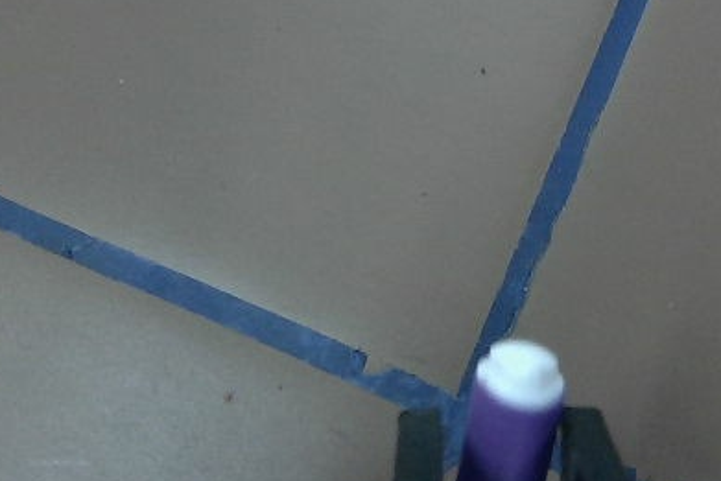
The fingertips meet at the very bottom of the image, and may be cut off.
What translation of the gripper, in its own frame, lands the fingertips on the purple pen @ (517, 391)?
right: 0.1 in, then up: 0.7 in, then back: 0.5 in
